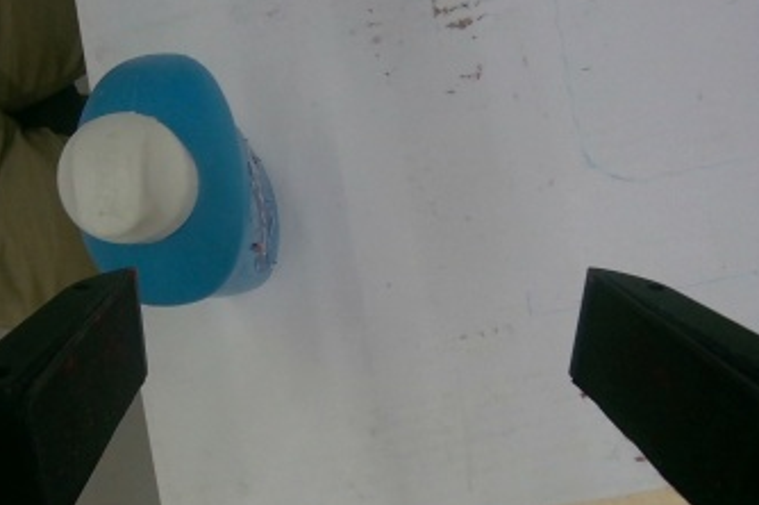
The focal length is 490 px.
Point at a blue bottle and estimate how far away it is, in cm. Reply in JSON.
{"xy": [173, 180], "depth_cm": 12.0}
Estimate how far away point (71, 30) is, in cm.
46.0
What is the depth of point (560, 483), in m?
0.308
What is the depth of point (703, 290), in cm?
30.9
